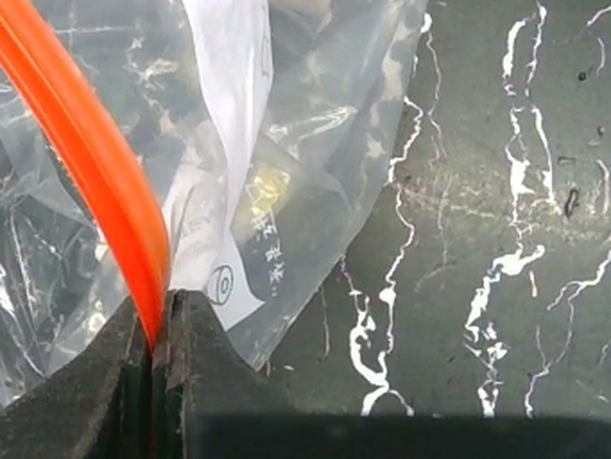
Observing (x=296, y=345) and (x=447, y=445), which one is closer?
(x=447, y=445)

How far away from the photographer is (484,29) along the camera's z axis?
371mm

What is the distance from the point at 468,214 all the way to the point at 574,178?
48mm

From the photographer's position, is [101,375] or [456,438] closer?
[456,438]

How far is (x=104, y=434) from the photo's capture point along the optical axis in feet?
0.266

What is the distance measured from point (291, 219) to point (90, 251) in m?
0.103

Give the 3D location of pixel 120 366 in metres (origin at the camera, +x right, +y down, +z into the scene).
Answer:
(-0.025, 0.019, 0.103)

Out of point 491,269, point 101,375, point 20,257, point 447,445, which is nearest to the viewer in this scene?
point 447,445

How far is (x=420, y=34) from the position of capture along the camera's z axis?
1.228ft

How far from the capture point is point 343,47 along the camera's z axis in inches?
14.80

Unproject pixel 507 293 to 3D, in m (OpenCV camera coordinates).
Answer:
(0.088, 0.028, 0.361)

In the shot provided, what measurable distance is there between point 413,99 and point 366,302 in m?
0.097

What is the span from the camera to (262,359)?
0.372 m

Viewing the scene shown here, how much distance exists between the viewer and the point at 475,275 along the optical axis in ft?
1.192

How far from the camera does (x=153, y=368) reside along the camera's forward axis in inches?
4.85

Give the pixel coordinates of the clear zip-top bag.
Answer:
(33, 119)

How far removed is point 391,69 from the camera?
37.4 centimetres

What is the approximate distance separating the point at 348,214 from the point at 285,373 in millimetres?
81
